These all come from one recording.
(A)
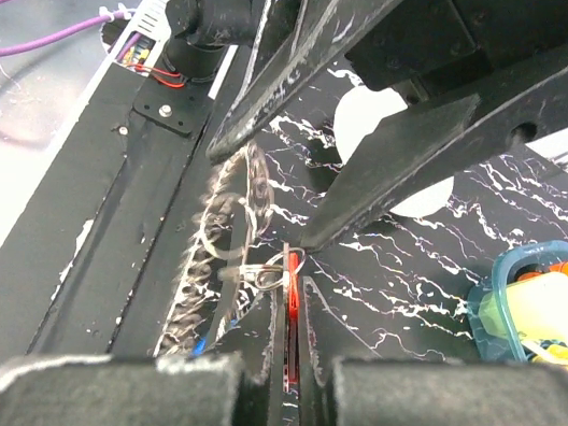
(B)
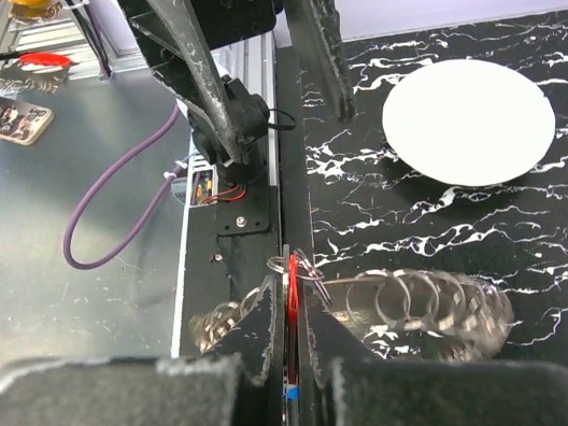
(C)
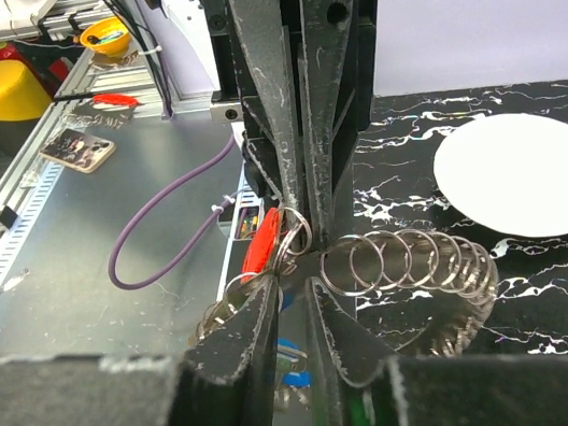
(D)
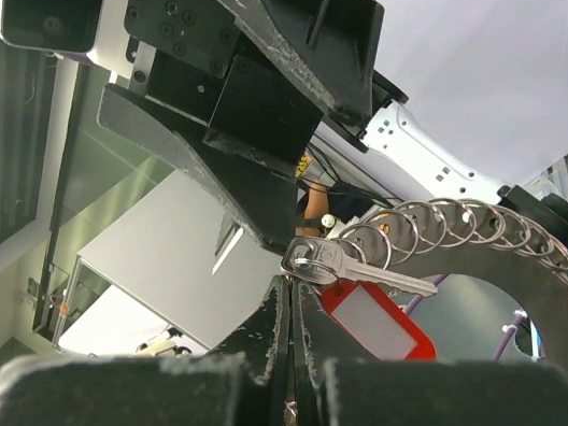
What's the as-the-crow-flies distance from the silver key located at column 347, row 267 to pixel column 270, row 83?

10.7 centimeters

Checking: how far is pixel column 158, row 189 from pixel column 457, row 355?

225.5 centimeters

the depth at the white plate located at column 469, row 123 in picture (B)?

55.8 centimeters

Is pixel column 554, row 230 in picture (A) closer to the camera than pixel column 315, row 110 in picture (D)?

no

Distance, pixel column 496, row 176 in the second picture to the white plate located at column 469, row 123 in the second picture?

10.3 centimeters

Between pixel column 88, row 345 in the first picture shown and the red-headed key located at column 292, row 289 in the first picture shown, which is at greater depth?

pixel column 88, row 345 in the first picture shown

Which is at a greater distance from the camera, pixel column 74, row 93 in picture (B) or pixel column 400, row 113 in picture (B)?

pixel column 74, row 93 in picture (B)

